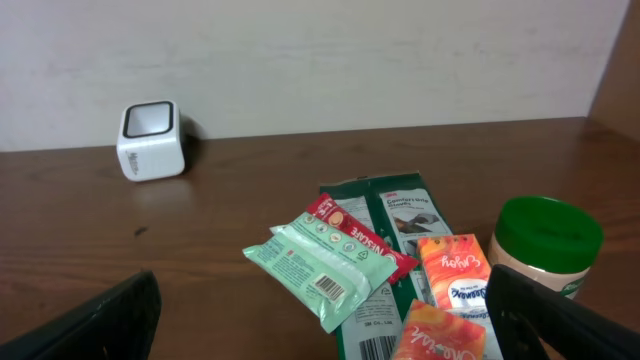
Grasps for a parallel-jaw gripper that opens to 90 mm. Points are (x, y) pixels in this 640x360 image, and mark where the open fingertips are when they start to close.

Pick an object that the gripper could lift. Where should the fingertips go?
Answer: [[482, 227], [606, 274]]

